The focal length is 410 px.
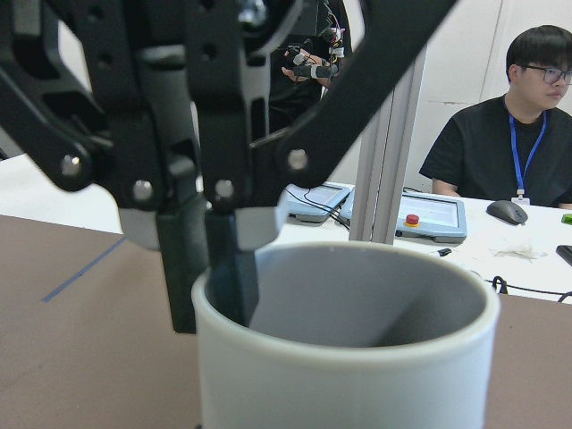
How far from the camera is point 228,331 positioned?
96 mm

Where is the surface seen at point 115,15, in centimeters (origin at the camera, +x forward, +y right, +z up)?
(8.7, -3.6, 4.2)

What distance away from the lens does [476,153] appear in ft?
4.635

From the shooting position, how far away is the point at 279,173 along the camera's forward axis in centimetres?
10.3

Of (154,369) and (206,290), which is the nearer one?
(206,290)

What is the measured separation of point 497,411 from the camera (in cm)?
40.3

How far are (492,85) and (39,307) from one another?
234.2cm

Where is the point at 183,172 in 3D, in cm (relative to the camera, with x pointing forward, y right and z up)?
(11.0, -2.7, 1.1)

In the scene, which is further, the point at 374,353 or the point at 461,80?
the point at 461,80

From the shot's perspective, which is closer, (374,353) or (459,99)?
(374,353)

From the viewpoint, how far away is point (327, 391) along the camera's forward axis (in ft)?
0.296

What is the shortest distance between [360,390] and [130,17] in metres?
0.094

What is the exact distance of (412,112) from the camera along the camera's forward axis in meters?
0.492

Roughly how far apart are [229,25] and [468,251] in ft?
3.067

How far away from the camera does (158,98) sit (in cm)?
9.9

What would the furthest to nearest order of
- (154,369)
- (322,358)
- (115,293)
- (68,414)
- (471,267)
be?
1. (471,267)
2. (115,293)
3. (154,369)
4. (68,414)
5. (322,358)

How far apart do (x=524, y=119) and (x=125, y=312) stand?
1.389m

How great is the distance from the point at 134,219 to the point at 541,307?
2.012 feet

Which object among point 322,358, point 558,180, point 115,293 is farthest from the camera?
point 558,180

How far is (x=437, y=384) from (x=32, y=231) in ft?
2.508

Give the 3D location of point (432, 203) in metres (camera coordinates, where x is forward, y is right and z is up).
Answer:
(1.100, 0.386, 0.026)

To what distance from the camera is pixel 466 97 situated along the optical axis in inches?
88.97

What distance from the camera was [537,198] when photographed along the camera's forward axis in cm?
136.2
